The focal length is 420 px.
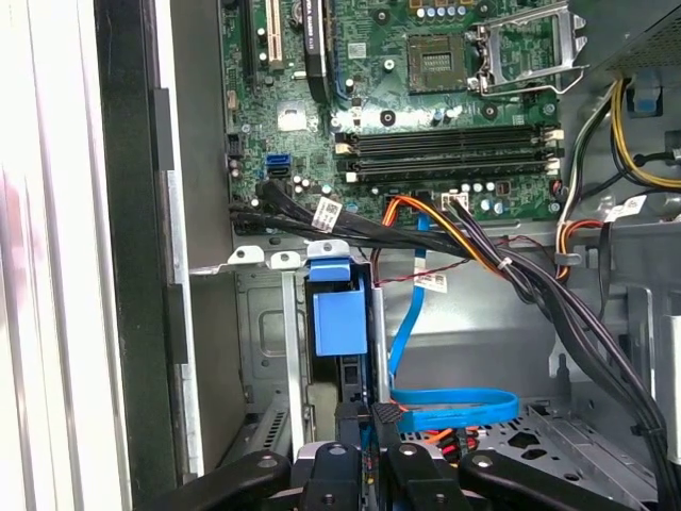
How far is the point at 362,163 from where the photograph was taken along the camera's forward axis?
30.4 centimetres

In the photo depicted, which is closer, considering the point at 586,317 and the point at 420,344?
the point at 586,317

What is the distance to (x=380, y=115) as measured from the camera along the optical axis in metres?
0.310

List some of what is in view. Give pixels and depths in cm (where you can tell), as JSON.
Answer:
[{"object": "drive cage", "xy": [279, 352]}, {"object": "disk", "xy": [338, 320], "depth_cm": 17.5}, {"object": "motherboard", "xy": [426, 106], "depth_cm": 31.0}]

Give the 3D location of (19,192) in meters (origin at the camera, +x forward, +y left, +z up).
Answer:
(0.339, 0.259, 0.055)

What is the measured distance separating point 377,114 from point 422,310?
153 mm

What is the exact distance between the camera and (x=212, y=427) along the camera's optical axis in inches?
9.27

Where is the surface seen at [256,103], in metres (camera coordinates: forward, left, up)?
(0.310, 0.060, 0.115)

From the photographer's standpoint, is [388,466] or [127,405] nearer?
[388,466]

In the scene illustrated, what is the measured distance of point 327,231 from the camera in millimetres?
251

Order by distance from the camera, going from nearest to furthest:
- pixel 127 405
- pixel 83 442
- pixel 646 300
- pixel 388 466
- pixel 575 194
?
pixel 388 466 < pixel 127 405 < pixel 646 300 < pixel 575 194 < pixel 83 442

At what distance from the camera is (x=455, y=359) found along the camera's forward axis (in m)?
0.331

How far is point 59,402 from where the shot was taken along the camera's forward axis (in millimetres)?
344

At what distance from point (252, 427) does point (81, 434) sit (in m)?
0.154

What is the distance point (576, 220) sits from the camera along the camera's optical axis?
1.029ft

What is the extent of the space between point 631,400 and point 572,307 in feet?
0.184

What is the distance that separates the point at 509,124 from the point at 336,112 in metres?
0.127

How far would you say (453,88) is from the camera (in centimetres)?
30.7
